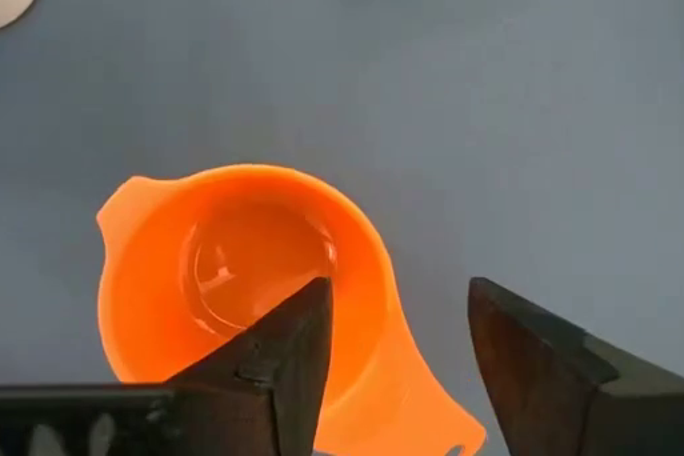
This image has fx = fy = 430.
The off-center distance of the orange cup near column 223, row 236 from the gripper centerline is 5.9cm to the left.
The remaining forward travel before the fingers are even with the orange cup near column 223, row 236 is 4.4cm.
